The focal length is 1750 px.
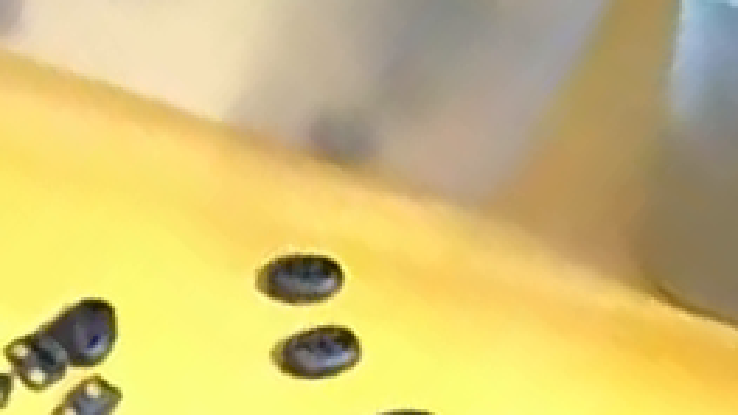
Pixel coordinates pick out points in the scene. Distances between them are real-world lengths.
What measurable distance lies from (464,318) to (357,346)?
0.032 meters

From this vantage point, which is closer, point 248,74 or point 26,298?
point 26,298

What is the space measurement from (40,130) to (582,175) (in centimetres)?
16.3

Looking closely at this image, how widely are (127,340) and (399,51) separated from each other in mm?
142

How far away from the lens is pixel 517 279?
0.510m

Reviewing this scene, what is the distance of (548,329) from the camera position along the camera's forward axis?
499 mm

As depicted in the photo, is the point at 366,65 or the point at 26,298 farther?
the point at 366,65

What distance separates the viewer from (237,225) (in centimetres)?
51.5

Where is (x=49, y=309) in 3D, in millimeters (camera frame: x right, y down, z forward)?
(-91, 29, 492)

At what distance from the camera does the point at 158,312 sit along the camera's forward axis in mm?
494

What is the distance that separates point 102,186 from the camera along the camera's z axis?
0.514 meters

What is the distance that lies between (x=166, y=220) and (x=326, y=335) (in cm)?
6.1

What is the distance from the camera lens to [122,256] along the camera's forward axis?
0.503 meters

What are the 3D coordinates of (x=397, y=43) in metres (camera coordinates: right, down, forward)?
(0.009, -0.053, 0.571)

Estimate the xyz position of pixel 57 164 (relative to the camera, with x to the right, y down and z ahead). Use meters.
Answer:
(-0.092, -0.013, 0.516)

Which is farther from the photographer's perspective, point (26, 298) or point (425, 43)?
point (425, 43)

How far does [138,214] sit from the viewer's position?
51.1 centimetres

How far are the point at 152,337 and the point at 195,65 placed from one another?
0.110 metres

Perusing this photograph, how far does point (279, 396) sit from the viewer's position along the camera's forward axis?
0.484m

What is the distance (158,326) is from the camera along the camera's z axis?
0.492 metres

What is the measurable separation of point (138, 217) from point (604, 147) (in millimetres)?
140
